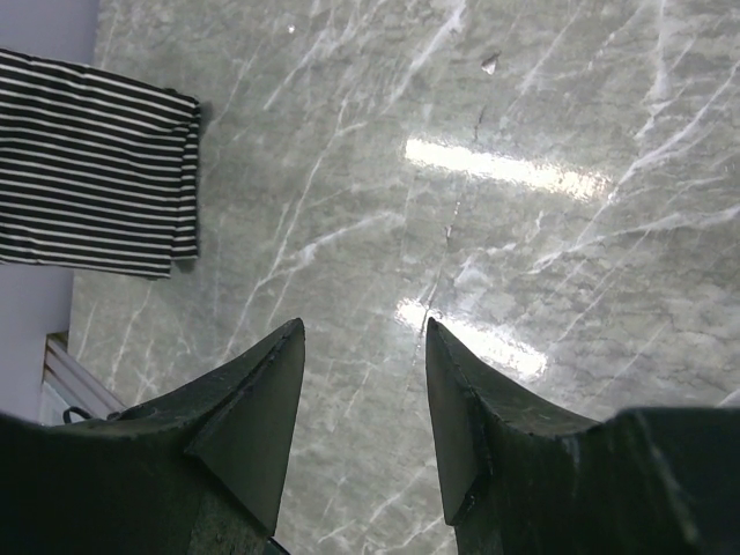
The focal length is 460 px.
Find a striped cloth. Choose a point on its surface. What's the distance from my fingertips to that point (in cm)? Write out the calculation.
Where the fingertips would meet: pixel (362, 332), depth ≈ 14.9 cm
Striped cloth: pixel (98, 145), depth ≈ 40.8 cm
Ahead = object depth - fingertip depth = 40.8 - 14.9 = 25.9 cm
Right of the fingertips ≈ -24.9 cm
Down from the fingertips ≈ -13.7 cm
Distance = sqrt(ahead^2 + right^2 + down^2) = sqrt(25.9^2 + (-24.9)^2 + (-13.7)^2) = 38.5 cm
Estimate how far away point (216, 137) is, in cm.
41.9
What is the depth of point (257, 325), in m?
0.402
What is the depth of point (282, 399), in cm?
11.8
